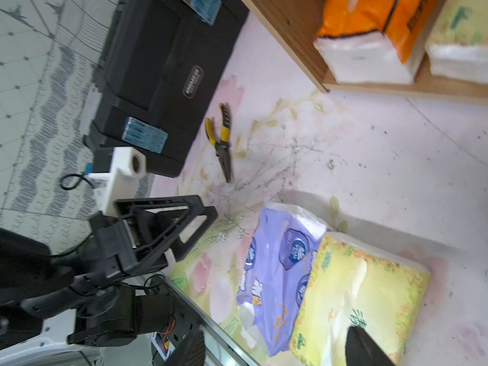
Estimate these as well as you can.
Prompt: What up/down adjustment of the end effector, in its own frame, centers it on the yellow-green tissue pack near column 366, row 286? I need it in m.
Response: 0.060 down

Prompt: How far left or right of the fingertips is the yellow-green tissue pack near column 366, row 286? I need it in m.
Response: 0.079 to the right

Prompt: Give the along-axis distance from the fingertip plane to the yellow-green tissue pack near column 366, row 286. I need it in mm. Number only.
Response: 91

